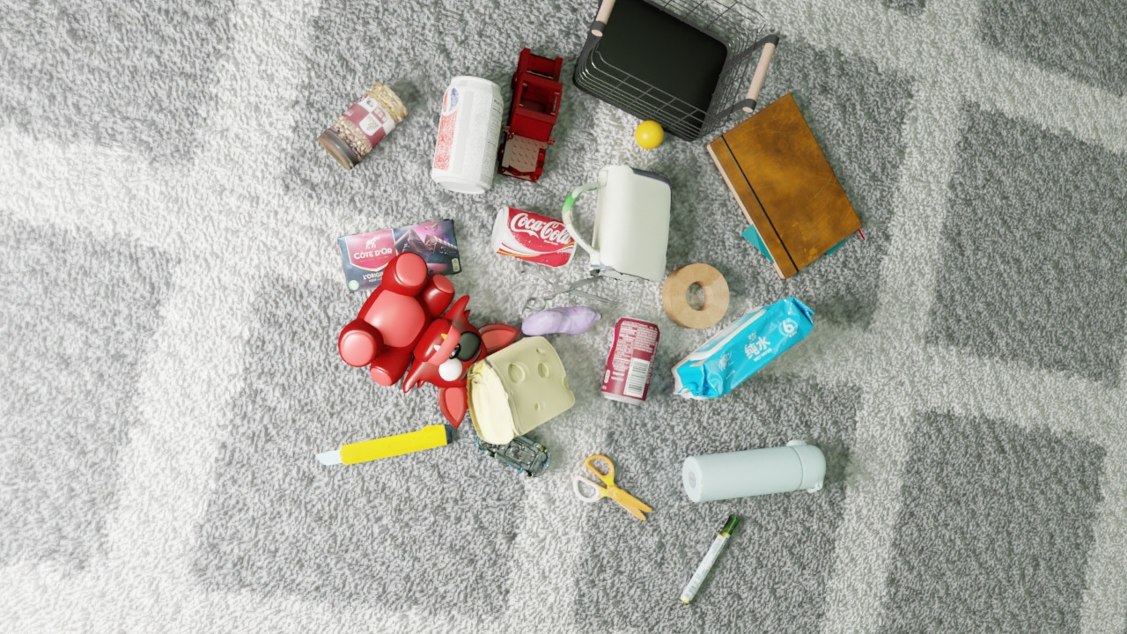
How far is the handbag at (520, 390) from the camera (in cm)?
103.6
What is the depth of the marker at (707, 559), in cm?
116.8
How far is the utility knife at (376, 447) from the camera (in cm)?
104.5
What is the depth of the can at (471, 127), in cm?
104.7
